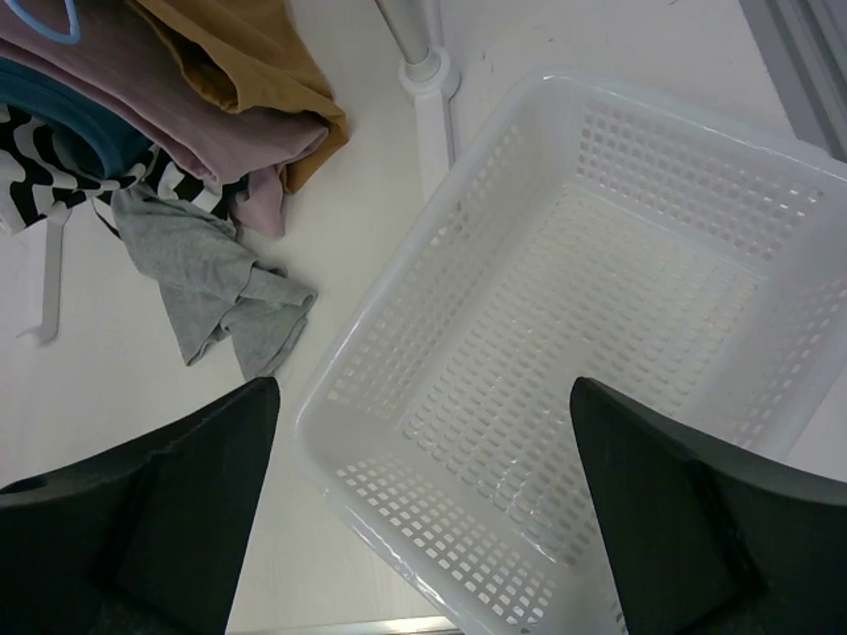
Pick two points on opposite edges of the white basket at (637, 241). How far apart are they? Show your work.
Actual span ~ 35.3 cm
Edge pixels: (428, 596), (742, 125)
Span in the image = sqrt((742 - 428)**2 + (596 - 125)**2) = 566 px
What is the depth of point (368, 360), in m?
0.39
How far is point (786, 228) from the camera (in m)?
0.35
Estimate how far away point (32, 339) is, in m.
0.59
